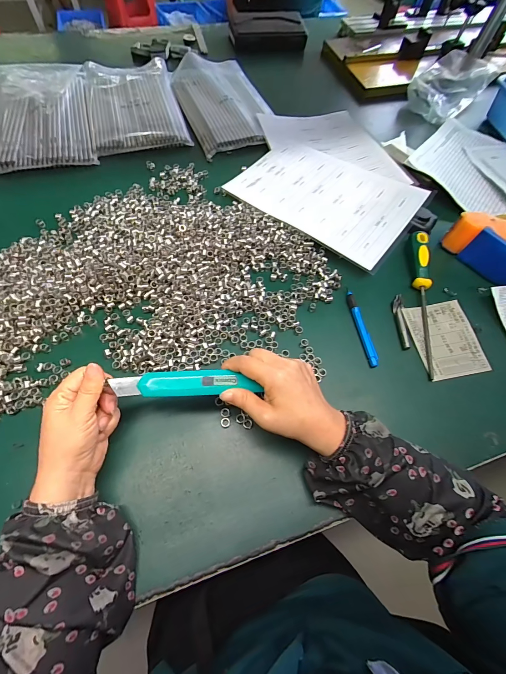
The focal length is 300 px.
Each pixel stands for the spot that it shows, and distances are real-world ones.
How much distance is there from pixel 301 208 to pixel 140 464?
0.450m

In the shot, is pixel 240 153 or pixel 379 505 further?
pixel 240 153

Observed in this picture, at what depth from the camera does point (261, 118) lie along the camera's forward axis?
25.17 inches

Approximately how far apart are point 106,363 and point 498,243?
592 millimetres

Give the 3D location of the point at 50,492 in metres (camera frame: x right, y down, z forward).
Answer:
(-0.170, 0.131, 0.249)

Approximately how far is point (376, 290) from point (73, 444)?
0.427 metres

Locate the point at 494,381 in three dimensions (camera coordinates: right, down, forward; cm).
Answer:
(32.7, 6.1, 40.0)

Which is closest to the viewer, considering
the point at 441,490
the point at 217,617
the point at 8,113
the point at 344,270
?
the point at 441,490

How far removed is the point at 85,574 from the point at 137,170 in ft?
1.964

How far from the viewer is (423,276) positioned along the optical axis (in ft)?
1.511

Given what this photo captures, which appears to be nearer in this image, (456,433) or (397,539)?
(397,539)

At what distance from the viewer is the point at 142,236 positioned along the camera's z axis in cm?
45.0

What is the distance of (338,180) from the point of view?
1.786 feet

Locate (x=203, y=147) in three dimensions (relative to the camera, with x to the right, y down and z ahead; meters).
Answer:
(-0.099, -0.379, 0.591)

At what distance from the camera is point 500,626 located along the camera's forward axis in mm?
207

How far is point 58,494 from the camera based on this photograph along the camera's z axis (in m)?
0.251

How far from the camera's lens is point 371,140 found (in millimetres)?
624

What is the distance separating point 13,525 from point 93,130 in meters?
0.669

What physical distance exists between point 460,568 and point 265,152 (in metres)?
0.676

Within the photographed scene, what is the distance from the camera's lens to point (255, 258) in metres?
0.462

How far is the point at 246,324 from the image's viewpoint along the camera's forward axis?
0.408 metres

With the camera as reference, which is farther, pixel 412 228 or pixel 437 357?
pixel 412 228

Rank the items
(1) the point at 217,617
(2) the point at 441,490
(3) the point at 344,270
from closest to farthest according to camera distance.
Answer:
(2) the point at 441,490 → (1) the point at 217,617 → (3) the point at 344,270
